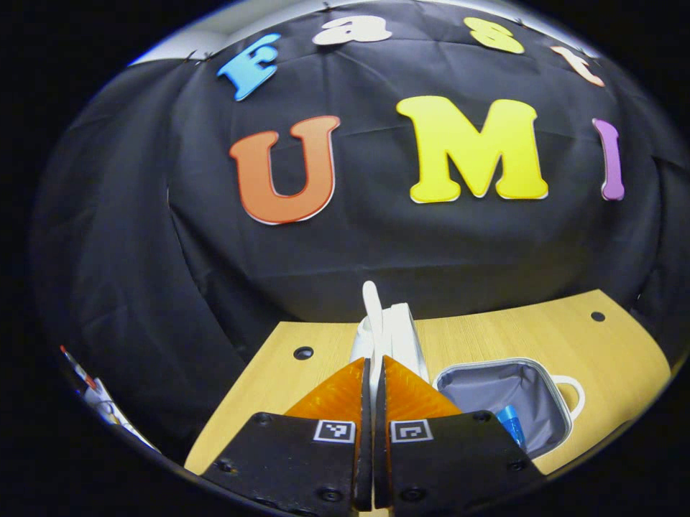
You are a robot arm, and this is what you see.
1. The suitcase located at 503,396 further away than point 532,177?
no
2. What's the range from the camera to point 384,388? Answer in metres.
0.095 metres
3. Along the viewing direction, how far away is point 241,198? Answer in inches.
20.7 inches
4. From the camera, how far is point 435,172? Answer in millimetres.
410 millimetres
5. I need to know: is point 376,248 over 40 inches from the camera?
no
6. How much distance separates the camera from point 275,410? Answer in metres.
0.322 metres
